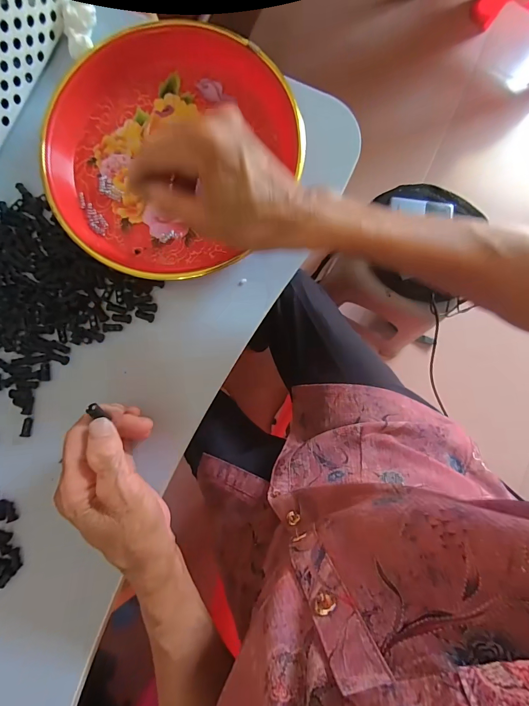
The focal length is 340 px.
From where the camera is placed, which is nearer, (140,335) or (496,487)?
(140,335)

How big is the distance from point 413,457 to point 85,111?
0.49 meters

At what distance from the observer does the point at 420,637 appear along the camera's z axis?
17.1 centimetres

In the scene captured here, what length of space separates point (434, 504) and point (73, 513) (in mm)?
235

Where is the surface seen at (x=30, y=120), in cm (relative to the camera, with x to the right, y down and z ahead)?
(-22.4, -22.2, 32.2)

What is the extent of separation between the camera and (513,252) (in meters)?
0.21

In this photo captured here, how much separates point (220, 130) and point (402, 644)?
11.49 inches

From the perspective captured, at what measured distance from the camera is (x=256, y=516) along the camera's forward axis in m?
0.42

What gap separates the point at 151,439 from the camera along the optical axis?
29.9 cm

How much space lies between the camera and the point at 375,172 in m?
1.31

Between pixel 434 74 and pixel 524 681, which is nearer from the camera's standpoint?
pixel 524 681

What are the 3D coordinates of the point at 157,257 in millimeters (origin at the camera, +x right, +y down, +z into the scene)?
(-96, -86, 302)

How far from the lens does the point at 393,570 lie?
207mm

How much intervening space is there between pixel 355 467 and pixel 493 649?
9.88 inches

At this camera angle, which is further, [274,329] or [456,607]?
[274,329]

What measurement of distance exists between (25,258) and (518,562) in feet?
1.34

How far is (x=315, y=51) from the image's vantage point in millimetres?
1313

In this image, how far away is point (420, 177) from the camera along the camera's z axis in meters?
1.12

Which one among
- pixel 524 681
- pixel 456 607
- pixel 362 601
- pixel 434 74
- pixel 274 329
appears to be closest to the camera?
pixel 524 681

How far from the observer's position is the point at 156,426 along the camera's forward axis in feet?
0.99

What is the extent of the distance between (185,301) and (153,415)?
0.11 m

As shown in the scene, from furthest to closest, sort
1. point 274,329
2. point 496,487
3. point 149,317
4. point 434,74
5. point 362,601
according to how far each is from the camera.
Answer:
1. point 434,74
2. point 274,329
3. point 496,487
4. point 149,317
5. point 362,601

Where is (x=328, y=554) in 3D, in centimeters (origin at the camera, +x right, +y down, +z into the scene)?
(4.6, 14.4, 24.1)
